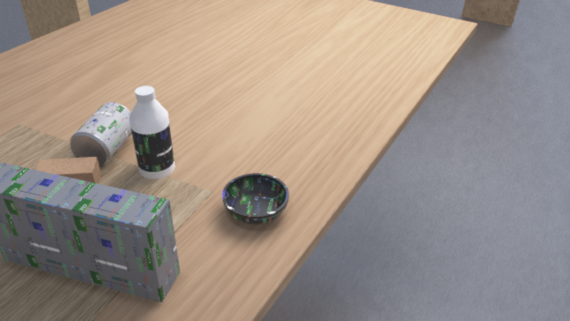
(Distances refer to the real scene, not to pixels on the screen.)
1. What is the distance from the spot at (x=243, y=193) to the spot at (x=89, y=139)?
28 cm
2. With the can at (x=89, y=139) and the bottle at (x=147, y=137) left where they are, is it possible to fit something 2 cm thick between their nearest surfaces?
yep
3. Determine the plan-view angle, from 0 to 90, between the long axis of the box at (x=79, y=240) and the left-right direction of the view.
16°
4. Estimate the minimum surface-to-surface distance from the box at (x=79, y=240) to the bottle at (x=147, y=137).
18 cm
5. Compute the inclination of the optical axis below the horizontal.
37°
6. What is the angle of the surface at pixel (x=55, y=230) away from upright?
0°
